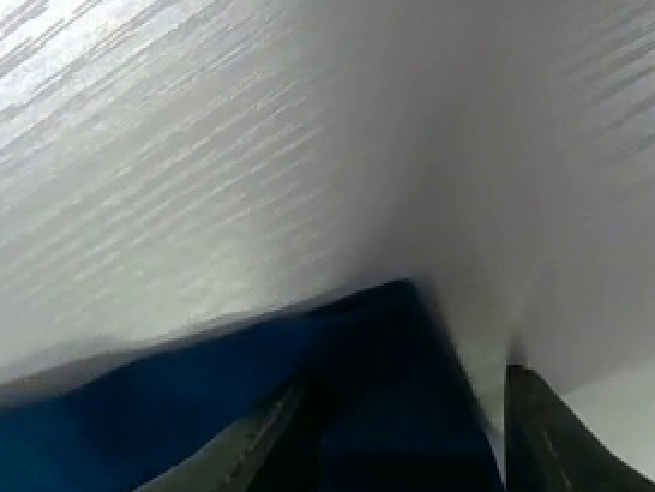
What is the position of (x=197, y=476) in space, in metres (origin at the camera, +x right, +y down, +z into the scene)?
(-0.012, 0.022, 0.094)

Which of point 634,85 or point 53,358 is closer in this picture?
point 634,85

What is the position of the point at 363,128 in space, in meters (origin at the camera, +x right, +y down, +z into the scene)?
(0.005, -0.016, 0.127)

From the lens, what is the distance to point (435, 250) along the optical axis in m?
0.14

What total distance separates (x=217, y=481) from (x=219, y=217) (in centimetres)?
5.3

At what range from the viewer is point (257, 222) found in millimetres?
137

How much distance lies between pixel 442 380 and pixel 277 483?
0.143ft

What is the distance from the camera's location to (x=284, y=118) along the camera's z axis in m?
0.13

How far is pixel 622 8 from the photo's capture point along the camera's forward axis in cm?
11.4

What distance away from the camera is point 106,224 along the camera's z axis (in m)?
0.14

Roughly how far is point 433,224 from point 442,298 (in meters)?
0.01

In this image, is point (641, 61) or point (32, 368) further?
point (32, 368)

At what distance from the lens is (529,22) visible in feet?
0.38

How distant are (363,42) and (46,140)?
0.05m

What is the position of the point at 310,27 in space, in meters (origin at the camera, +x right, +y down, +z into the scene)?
(-0.002, -0.028, 0.121)

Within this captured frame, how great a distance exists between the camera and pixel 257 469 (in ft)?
0.32

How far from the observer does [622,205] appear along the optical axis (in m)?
0.13

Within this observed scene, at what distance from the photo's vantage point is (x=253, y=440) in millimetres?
104

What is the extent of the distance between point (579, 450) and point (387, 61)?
0.180ft

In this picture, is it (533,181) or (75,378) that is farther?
(75,378)

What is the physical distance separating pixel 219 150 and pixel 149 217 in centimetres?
1.5
